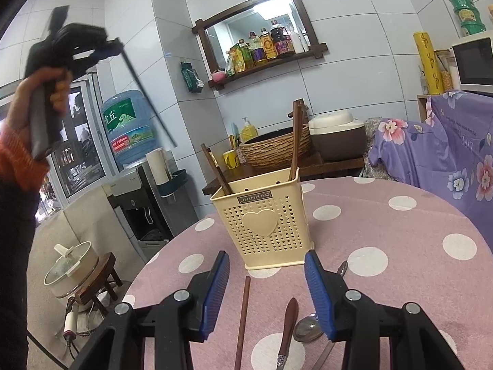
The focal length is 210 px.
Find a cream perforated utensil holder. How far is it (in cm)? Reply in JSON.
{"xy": [267, 216], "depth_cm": 31.9}
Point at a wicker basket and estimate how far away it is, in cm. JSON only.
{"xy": [277, 145], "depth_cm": 88.3}
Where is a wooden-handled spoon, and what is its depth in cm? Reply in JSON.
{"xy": [284, 349], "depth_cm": 20.8}
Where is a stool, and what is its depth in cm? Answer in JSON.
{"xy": [96, 281], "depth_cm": 45.6}
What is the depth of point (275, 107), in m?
1.201
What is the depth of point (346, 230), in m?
0.396
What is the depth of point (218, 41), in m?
1.065
